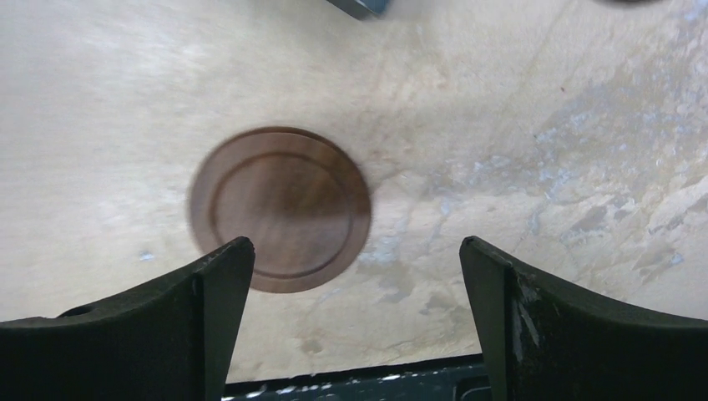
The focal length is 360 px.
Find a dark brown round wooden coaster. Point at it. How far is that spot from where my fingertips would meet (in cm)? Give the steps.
Where the fingertips would meet: pixel (356, 243), depth ≈ 15.0 cm
Dark brown round wooden coaster: pixel (281, 191), depth ≈ 18.2 cm
Forward = object depth − fingertip depth = 18.2 − 15.0 = 3.2 cm
Right of the fingertips ≈ -3.8 cm
Down from the fingertips ≈ -2.3 cm
Straight-line distance = √(forward² + right² + down²) = √(3.2² + (-3.8)² + (-2.3)²) = 5.5 cm
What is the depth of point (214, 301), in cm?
11.0
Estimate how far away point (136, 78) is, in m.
0.154
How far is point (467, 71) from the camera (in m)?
0.169
